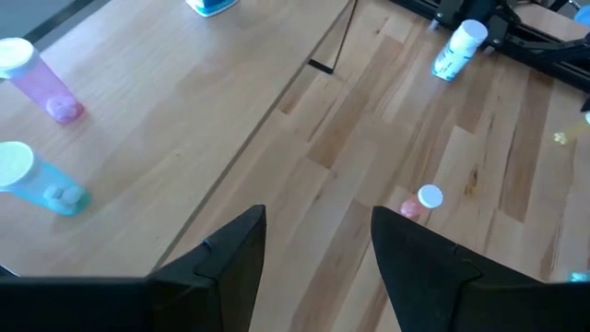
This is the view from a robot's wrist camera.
The gap from the gripper tips to the large white bottle seen at <470, 35> is around forty-five centimetres.
To be level with the small pale translucent medicine bottle seen at <31, 179>, the gripper must still advance five centimetres.
Distance from the claw tips to the pink bottle seen at <25, 69> is estimated at twenty-one centimetres.
